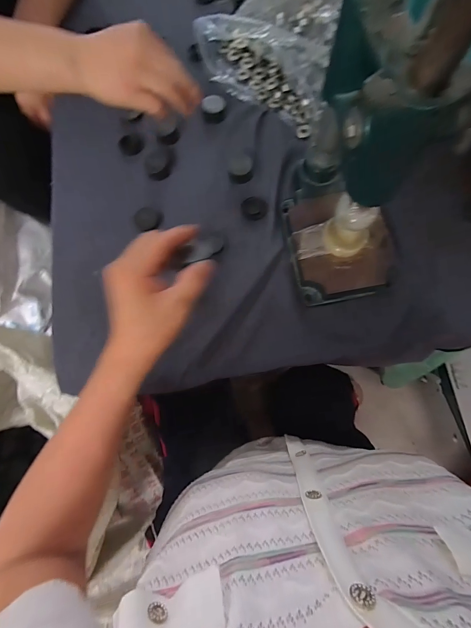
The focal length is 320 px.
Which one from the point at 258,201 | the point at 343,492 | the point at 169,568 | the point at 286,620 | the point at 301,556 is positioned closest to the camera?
the point at 286,620

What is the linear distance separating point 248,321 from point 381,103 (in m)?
0.24

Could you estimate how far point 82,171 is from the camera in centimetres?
44.7

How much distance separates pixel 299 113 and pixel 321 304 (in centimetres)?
28.1

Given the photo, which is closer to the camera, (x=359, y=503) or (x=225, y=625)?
(x=225, y=625)

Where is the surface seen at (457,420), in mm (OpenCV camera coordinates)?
(566, 273, 813)

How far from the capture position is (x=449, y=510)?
0.703ft

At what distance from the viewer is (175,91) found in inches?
14.26

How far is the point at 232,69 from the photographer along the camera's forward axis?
1.646 ft

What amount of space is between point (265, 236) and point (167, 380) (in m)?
0.22

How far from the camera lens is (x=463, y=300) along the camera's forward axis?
37.2 centimetres

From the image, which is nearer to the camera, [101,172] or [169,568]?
[169,568]

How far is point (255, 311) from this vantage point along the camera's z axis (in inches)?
15.08

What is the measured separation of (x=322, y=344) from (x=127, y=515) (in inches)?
16.63

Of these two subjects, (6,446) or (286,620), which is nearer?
(286,620)

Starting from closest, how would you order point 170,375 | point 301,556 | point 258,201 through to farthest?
point 301,556
point 170,375
point 258,201

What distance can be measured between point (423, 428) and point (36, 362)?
89.3cm

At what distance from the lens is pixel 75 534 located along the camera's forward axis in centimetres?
28.9

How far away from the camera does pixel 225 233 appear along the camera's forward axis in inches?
16.46

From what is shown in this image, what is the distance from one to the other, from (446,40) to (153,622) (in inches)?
14.24

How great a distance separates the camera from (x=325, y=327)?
385 mm

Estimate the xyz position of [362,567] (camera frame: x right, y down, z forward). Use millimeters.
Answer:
(72, 142, 176)

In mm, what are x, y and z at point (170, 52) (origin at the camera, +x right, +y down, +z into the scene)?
(-71, -285, 357)
